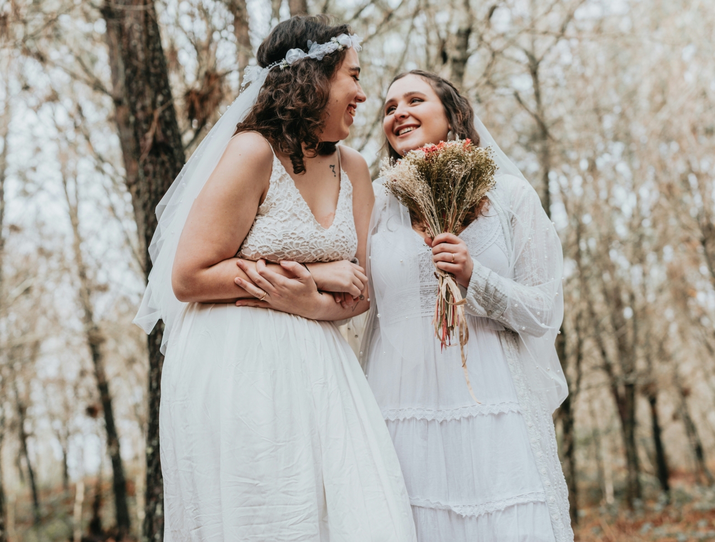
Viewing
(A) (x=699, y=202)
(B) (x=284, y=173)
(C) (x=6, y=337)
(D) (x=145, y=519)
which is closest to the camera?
(B) (x=284, y=173)

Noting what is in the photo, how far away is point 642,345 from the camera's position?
11.0 m

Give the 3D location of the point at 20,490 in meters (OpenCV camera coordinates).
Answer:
(-10.66, 6.95, 18.55)

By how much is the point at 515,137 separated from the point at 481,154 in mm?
7864

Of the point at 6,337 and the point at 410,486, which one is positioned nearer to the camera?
the point at 410,486

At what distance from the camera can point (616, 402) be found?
38.0 feet

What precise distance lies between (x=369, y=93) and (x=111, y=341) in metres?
9.66

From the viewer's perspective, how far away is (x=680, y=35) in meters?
8.48

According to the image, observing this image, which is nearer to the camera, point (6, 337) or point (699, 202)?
point (699, 202)

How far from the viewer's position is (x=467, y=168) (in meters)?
2.20

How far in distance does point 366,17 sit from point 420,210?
3.74m

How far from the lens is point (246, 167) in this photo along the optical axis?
204 centimetres

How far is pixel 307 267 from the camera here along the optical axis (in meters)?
2.21

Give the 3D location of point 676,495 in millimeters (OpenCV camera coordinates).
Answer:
(6872, 4842, 12641)

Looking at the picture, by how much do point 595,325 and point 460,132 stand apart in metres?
7.64

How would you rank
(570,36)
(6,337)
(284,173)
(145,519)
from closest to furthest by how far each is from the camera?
1. (284,173)
2. (145,519)
3. (570,36)
4. (6,337)

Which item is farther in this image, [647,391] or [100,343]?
[647,391]

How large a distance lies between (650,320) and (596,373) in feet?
11.1

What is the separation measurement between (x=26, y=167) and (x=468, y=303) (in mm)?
10735

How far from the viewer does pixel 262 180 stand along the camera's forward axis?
2.10m

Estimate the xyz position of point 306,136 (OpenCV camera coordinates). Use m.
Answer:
(-0.19, -0.51, 2.22)

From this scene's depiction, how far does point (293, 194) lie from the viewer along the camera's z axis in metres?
2.15

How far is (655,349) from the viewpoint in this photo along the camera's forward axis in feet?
37.0
